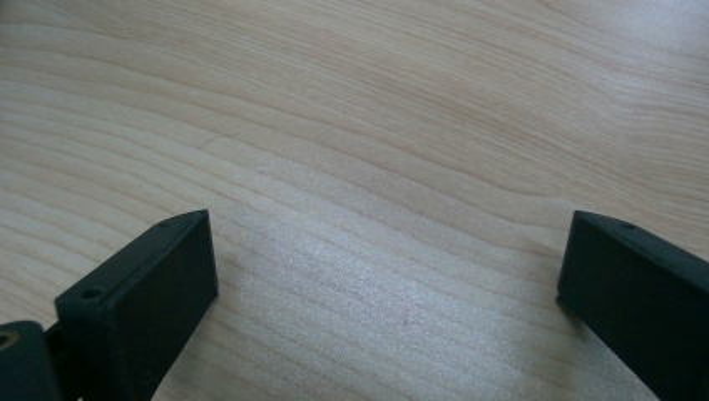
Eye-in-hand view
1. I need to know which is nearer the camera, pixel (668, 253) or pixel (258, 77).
pixel (668, 253)
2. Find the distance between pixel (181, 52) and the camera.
about 14.4 cm
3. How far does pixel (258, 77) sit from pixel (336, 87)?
about 3.1 cm
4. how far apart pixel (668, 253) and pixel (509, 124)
about 7.2 cm
